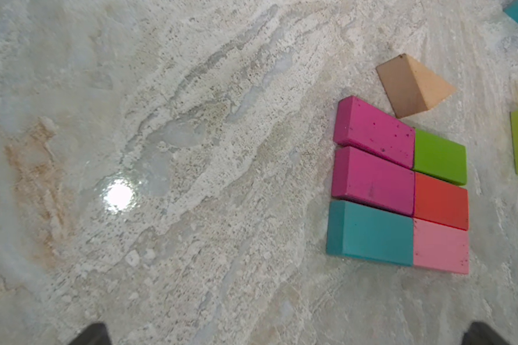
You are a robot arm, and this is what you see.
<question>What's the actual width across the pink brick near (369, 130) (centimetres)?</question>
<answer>2.8 centimetres</answer>
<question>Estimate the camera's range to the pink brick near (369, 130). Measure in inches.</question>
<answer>10.0 inches</answer>
